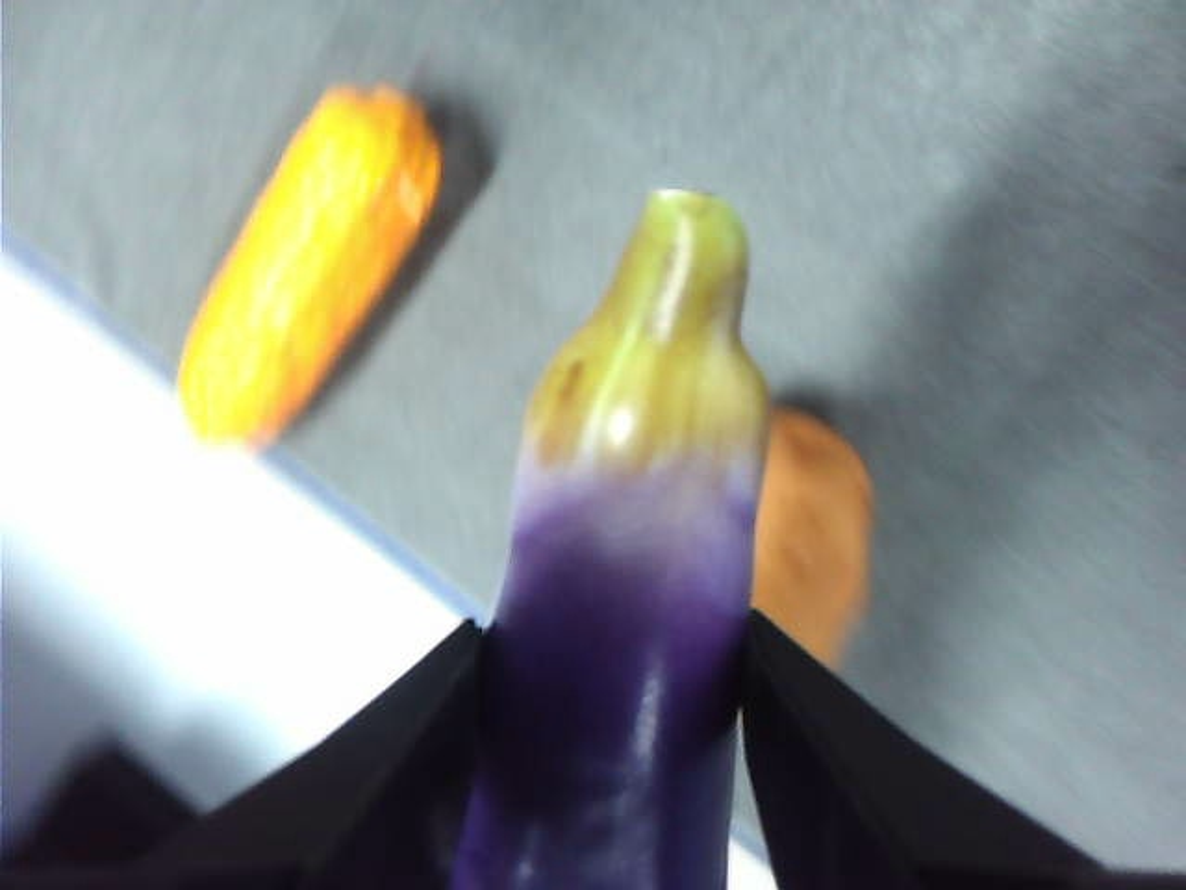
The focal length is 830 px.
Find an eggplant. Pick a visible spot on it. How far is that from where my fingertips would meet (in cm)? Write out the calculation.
Where the fingertips would meet: pixel (614, 643), depth ≈ 12.3 cm
Eggplant: pixel (612, 659), depth ≈ 9.8 cm
Forward = object depth − fingertip depth = 9.8 − 12.3 = -2.5 cm
Right of the fingertips ≈ 0.0 cm
Down from the fingertips ≈ -0.4 cm
Distance = √(forward² + right² + down²) = √((-2.5)² + 0.0² + (-0.4)²) = 2.5 cm
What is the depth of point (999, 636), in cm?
27.2
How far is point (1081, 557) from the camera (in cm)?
26.5
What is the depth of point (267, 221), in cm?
26.2
